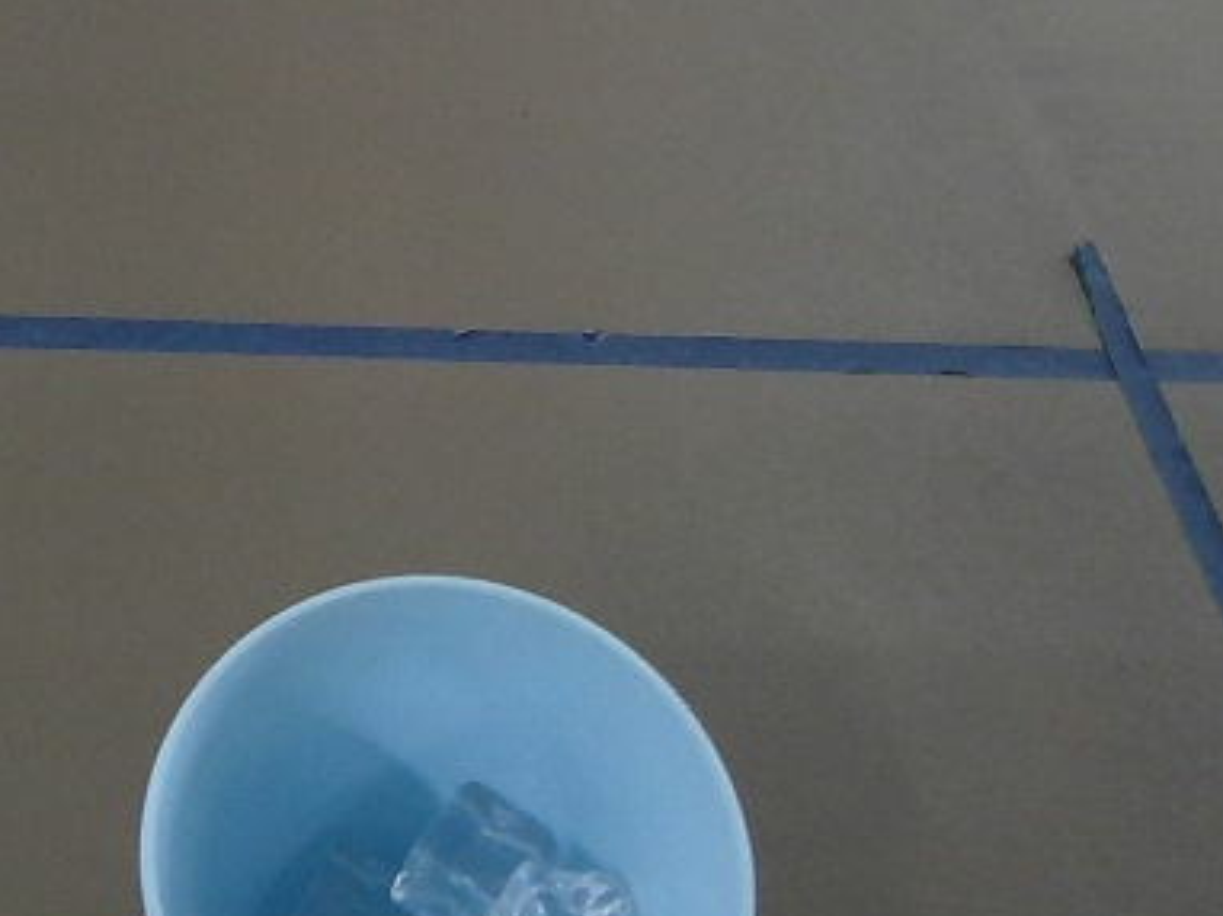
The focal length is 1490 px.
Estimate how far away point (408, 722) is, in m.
0.23
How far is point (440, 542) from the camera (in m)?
0.31
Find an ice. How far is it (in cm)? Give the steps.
Position in the image: (478, 840)
Opposite edges: (425, 829), (504, 889)
Size in the image = √((504 − 425)² + (889 − 829)²) = 99 px
Physical size ≈ 1.6 cm
Distance from the camera = focal length × physical size / size in the image = 1490 × 1.6 / 99 = 24.1 cm
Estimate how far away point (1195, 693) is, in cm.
31.1
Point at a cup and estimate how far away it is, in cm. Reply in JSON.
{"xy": [392, 690], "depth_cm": 22.6}
